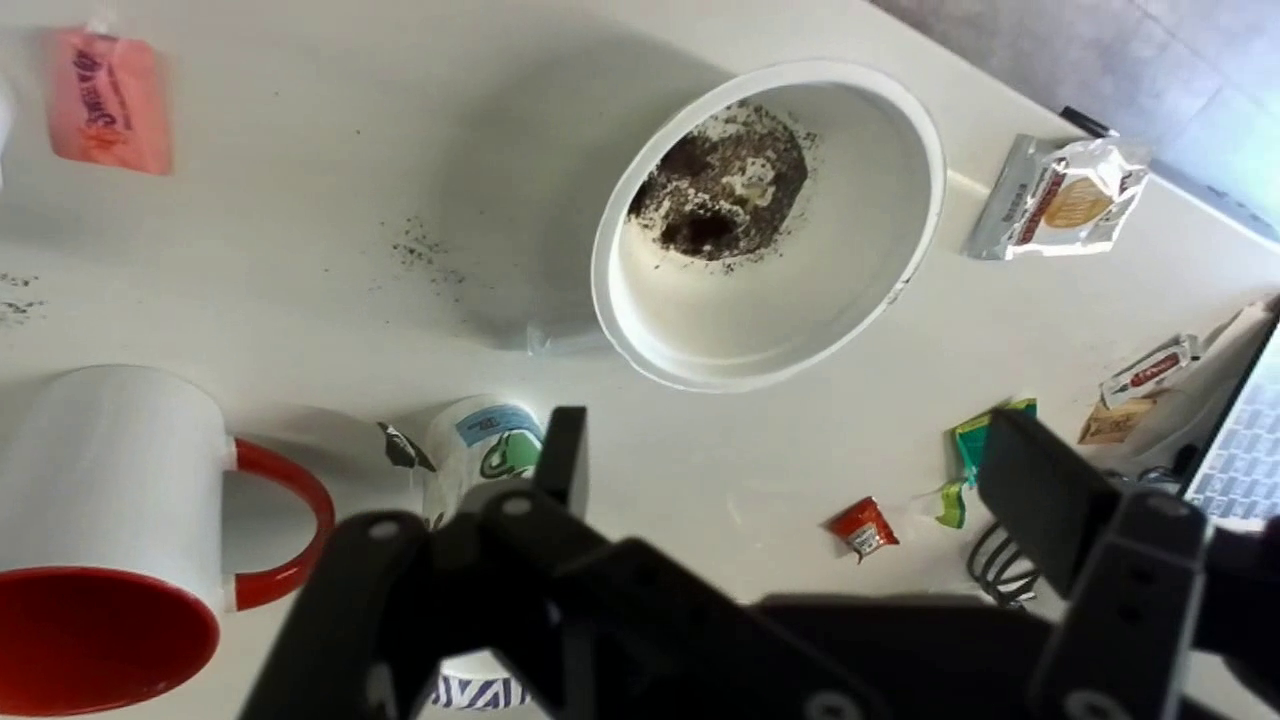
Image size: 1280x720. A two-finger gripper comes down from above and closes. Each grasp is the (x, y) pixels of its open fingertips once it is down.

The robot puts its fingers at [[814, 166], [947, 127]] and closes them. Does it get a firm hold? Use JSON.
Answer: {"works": true}

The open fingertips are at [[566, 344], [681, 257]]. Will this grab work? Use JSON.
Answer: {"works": true}

